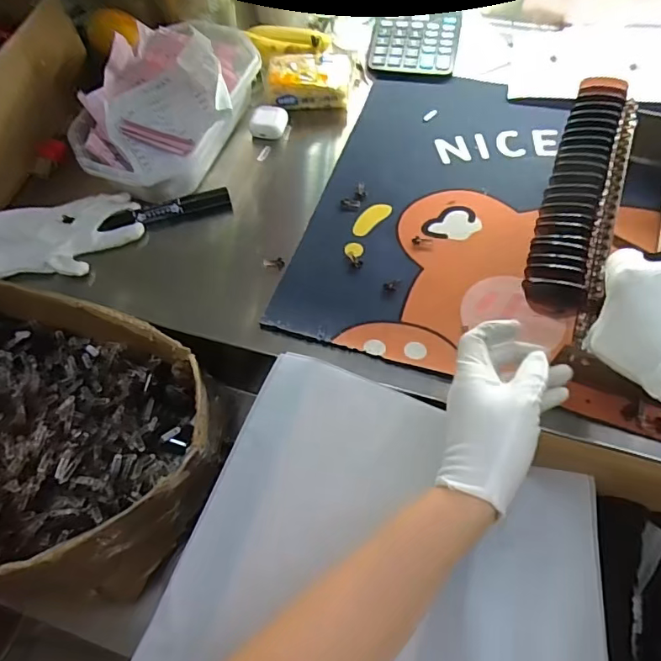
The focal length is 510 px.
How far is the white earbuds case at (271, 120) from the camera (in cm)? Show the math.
Edges: (249, 122), (288, 122)
True size ≈ 5.1 cm
Apparent size = 288 − 249 = 39 px
Depth = focal length × true size / apparent size = 510 × 5.1 / 39 = 66.7 cm
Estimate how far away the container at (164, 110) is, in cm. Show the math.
Edges: (211, 22), (112, 184)
True size ≈ 23.1 cm
Apparent size = √((211 − 112)² + (184 − 22)²) = 190 px
Depth = focal length × true size / apparent size = 510 × 23.1 / 190 = 62.0 cm
